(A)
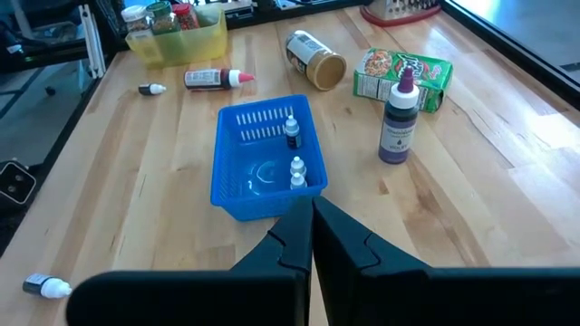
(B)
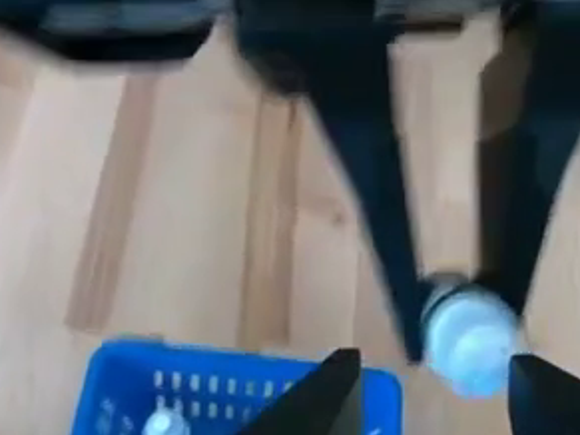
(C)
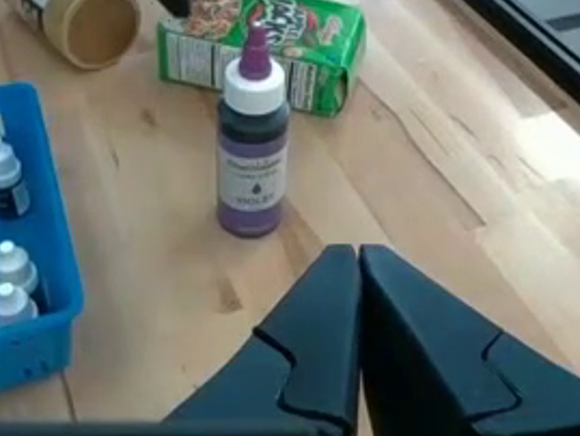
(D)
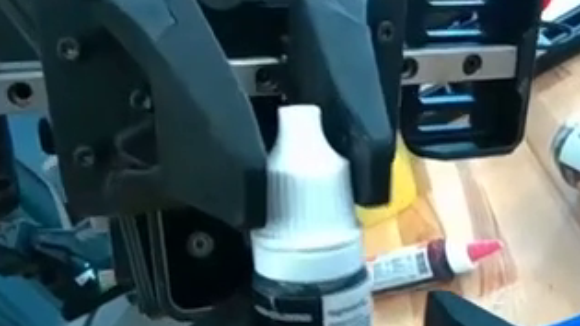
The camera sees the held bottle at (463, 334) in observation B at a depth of 11.9cm.
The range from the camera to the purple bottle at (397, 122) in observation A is 30.8cm.
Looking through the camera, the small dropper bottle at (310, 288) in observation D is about 8.5cm away.
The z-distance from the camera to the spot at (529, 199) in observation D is 49.8cm.
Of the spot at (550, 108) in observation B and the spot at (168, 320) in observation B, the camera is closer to the spot at (550, 108) in observation B.
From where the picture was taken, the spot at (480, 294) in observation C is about 35.8cm away.
